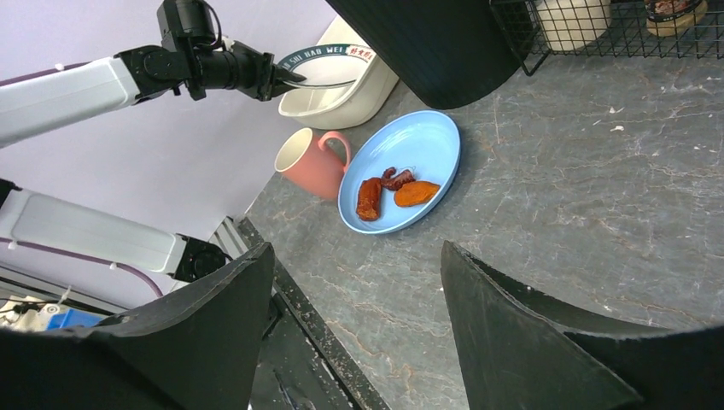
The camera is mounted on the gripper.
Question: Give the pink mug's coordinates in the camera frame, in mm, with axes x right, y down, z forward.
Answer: (-77, -64, 539)

